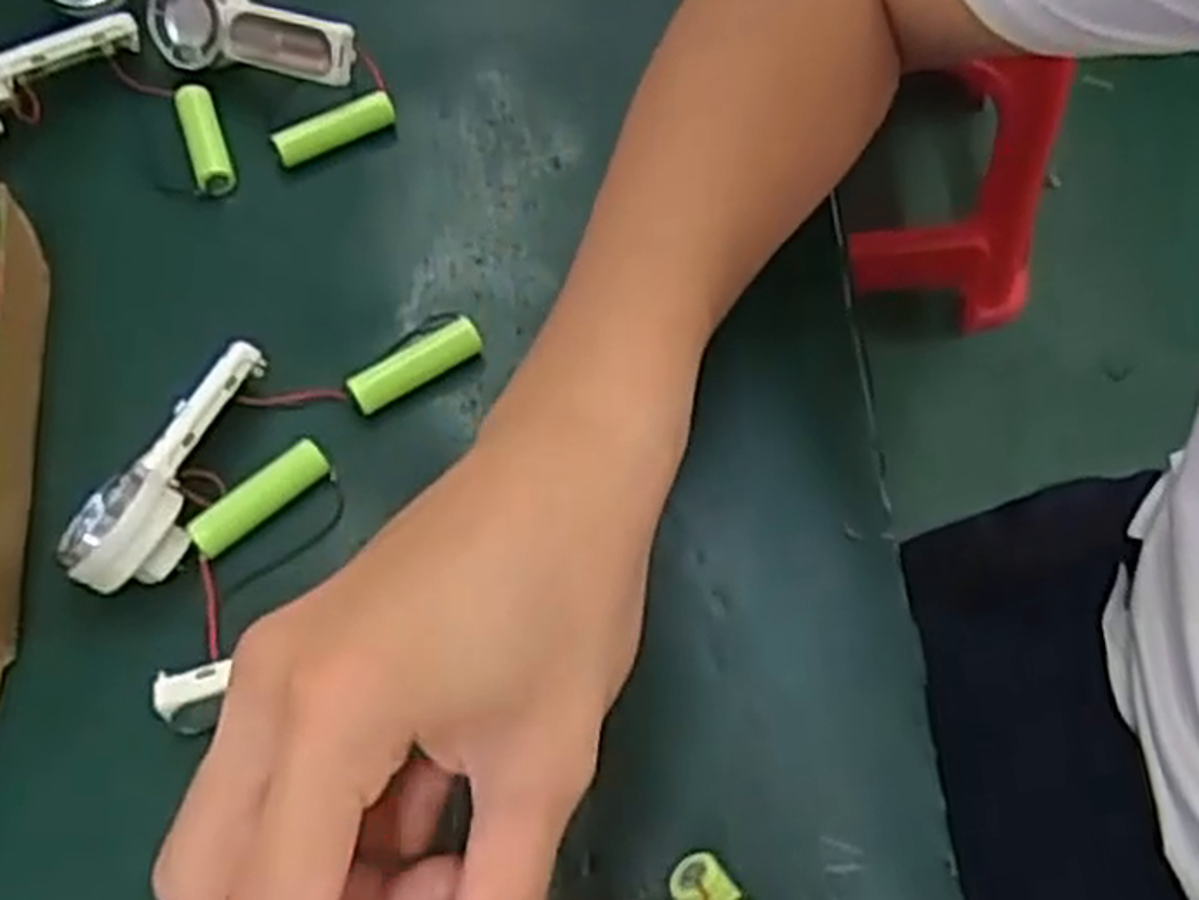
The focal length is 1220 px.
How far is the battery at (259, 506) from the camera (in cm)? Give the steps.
Opposite edges: (192, 546), (324, 452)
Real size ≈ 5.6 cm
Size in the image = sqrt((324 - 192)^2 + (546 - 452)^2) = 162 px
Distance = focal length * real size / size in the image = 1220 * 5.6 / 162 = 42.2 cm
